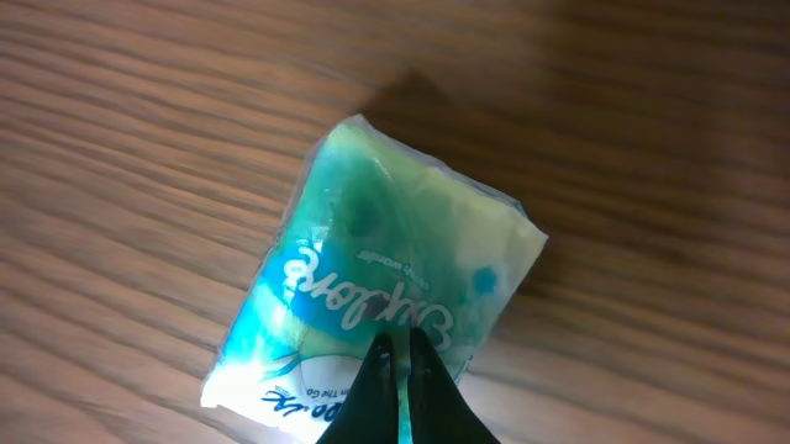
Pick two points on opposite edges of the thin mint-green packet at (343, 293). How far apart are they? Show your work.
Real size: about 5.2 cm
Edge pixels: (267, 252), (468, 362)
Size in pixels = sqrt((468 - 267)^2 + (362 - 252)^2) = 229 px
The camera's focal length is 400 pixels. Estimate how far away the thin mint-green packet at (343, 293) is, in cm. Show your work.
Distance from the camera = focal length * real size / size in pixels = 400 * 5.2 / 229 = 9.1 cm
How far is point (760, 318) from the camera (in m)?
0.101
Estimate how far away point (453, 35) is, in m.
0.104
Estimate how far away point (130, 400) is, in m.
0.130
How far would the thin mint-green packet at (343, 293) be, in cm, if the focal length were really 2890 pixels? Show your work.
Distance from the camera = focal length * real size / size in pixels = 2890 * 5.2 / 229 = 65.6 cm
